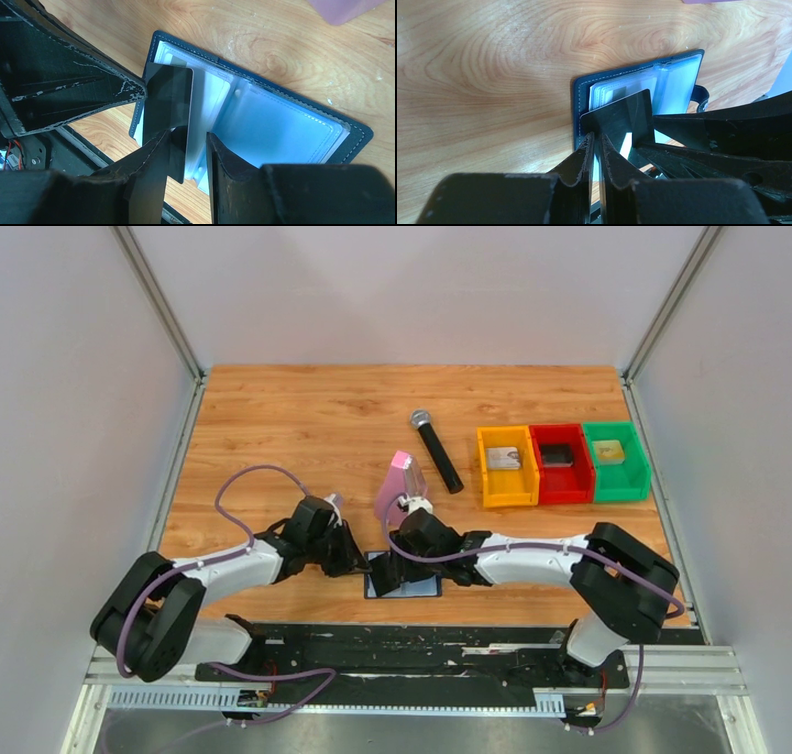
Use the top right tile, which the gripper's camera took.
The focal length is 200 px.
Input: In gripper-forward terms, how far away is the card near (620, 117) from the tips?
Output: 1.3 cm
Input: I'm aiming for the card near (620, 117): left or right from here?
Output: right
